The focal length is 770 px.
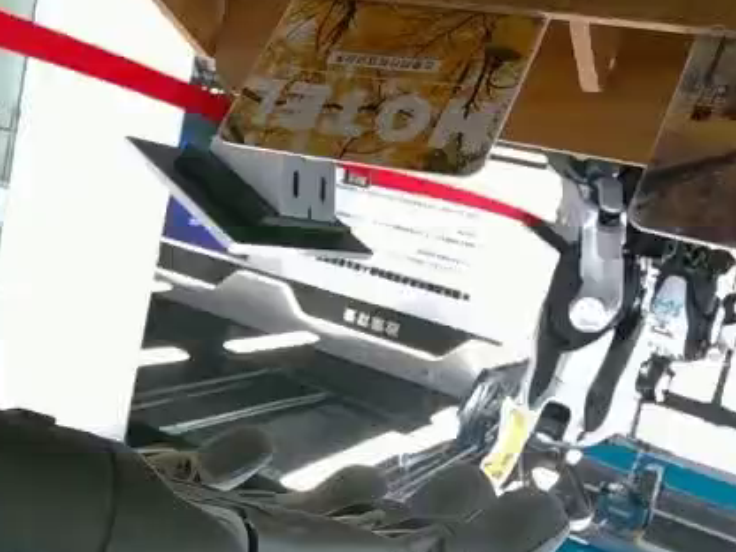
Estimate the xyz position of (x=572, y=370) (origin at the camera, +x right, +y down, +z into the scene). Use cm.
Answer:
(49.1, 22.9, 184.9)

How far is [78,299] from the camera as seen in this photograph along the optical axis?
358.5 cm

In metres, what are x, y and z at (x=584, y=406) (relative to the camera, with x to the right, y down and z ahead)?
(0.527, 0.318, 1.870)

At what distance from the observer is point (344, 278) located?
8721 mm

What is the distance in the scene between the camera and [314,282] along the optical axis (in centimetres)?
889.8

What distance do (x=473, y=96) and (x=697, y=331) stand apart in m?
4.376

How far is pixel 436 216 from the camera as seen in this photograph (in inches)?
321.81

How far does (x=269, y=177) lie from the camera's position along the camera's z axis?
4.532ft

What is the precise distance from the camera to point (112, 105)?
11.553 ft

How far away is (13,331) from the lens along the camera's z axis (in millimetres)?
3295

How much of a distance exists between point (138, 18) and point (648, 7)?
3.781m

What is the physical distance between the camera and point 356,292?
28.317 ft

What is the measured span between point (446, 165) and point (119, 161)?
3.726 meters

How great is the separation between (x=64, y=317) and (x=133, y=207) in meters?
0.637

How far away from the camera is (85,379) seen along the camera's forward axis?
12.337ft

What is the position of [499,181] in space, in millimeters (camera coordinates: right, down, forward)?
(1347, -967, 7911)
